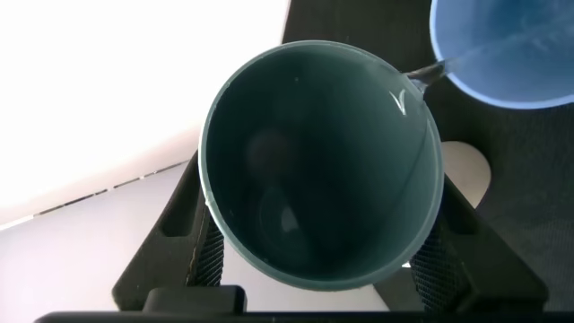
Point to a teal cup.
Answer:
[320,166]

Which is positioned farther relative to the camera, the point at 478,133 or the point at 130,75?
the point at 130,75

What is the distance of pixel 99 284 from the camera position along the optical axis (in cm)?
42.6

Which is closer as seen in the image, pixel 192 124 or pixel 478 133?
pixel 478 133

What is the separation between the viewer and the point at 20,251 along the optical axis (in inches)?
17.28

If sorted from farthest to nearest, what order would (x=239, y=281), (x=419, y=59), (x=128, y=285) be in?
(x=239, y=281), (x=419, y=59), (x=128, y=285)

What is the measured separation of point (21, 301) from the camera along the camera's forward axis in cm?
40.6

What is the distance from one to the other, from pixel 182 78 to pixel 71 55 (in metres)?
0.13

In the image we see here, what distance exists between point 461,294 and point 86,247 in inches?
20.83

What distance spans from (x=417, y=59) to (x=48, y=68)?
0.38 metres

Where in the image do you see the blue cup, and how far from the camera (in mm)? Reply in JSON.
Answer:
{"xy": [507, 49], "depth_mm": 154}

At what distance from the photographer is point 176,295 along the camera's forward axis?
2.50 inches

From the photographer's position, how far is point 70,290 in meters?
0.42

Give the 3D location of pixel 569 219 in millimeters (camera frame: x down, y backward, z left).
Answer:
(42, -203, -203)

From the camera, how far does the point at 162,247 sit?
3.01 inches

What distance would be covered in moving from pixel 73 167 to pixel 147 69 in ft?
0.68

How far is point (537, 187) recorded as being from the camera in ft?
0.69

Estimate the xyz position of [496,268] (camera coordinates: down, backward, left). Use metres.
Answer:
(0.026, -0.070, -0.052)

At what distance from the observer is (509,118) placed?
0.697ft
